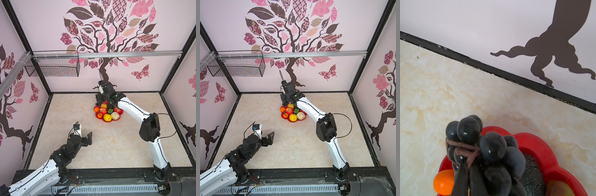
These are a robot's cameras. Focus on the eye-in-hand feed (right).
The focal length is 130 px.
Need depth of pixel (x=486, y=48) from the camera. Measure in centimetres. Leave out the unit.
37.0
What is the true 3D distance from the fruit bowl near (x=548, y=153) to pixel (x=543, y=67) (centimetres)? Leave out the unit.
20.2
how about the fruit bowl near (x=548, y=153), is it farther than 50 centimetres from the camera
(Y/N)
N
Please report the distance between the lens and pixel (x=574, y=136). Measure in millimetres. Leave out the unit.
336
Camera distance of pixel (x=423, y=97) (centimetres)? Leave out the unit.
31.2
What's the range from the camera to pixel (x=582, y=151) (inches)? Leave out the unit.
12.8
